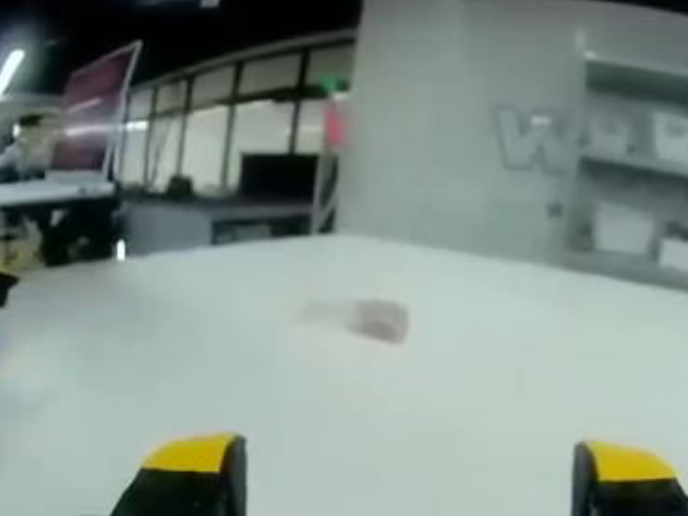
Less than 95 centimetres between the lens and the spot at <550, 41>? No
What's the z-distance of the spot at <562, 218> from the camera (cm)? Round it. 232 centimetres
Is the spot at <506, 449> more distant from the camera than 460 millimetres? No
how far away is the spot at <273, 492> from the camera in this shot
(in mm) 182 millimetres
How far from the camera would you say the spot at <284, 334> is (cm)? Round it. 41 centimetres
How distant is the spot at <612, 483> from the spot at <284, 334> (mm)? 366 millimetres
